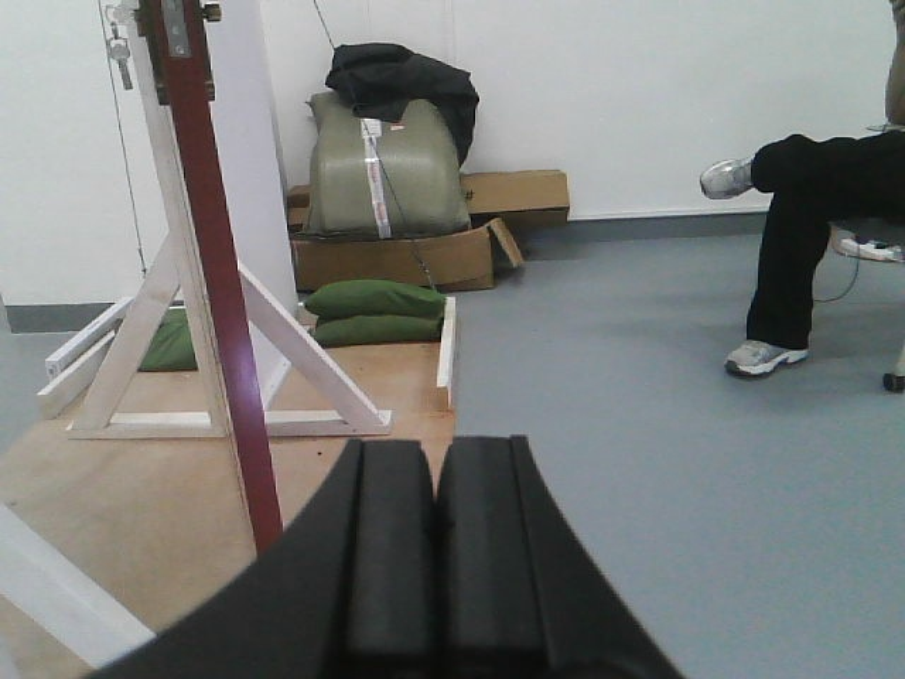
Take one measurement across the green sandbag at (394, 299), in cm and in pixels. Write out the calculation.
Physical size ≈ 45.2 cm
Edge pixels: (307, 299), (444, 299)
Size in the image = 444 − 307 = 137 px
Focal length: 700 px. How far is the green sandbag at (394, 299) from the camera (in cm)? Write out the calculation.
Distance = focal length × physical size / size in the image = 700 × 45.2 / 137 = 230.9 cm
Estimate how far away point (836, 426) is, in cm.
175.5
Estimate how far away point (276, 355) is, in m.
2.143
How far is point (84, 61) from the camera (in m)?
2.507
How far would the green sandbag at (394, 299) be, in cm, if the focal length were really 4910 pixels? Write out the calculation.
Distance = focal length × physical size / size in the image = 4910 × 45.2 / 137 = 1619.9 cm
